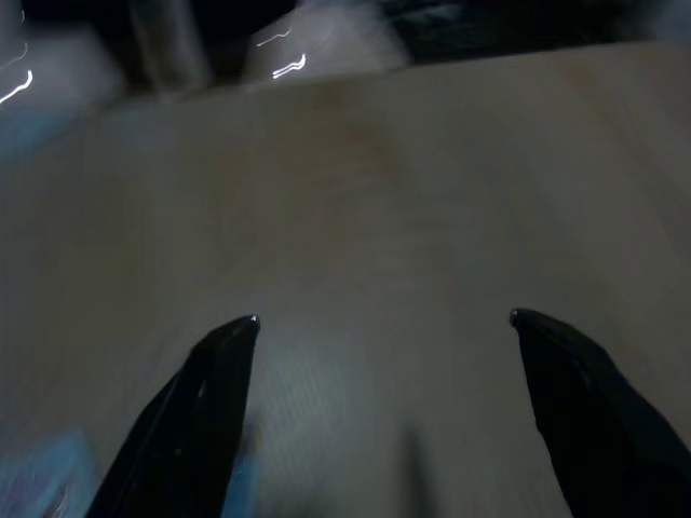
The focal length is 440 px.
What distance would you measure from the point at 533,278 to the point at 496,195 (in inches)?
2.50

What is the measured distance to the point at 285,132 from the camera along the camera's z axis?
295 mm

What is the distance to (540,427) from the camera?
93 mm

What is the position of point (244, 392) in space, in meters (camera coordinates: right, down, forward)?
(-0.023, 0.030, 0.099)

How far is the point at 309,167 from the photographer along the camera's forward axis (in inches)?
11.10

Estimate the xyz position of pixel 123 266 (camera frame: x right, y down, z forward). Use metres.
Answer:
(-0.118, 0.003, 0.229)

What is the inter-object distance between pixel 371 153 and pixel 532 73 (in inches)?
7.22

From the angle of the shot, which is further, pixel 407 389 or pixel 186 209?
pixel 186 209

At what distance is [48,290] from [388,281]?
0.17 m

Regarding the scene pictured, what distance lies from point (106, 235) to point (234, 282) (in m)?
0.08

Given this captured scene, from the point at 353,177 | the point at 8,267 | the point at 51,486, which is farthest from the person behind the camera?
the point at 353,177

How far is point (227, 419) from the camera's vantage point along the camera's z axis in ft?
0.28

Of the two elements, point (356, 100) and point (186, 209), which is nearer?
point (186, 209)

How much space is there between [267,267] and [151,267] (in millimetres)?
60

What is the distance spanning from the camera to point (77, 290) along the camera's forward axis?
0.22 metres

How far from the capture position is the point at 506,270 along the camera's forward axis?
262 mm

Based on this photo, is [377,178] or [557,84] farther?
[557,84]

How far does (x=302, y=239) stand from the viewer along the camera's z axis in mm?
253

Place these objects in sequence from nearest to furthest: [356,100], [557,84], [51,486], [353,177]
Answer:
1. [51,486]
2. [353,177]
3. [356,100]
4. [557,84]

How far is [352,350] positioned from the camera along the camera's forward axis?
8.78 inches

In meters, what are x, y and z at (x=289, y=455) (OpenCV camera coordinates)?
(-0.026, 0.088, 0.195)

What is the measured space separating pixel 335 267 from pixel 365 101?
0.15 metres

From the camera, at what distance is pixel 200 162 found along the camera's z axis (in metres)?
0.27
